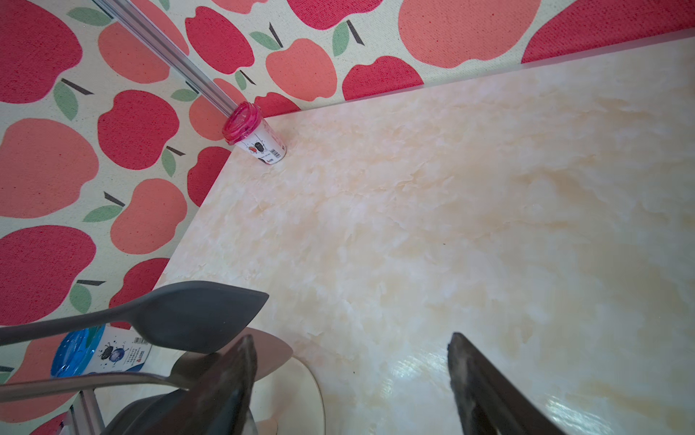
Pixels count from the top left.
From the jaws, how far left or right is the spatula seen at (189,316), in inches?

left 4.8

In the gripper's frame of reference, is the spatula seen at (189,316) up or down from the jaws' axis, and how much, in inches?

down 2.4

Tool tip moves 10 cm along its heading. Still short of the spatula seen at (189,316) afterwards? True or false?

false

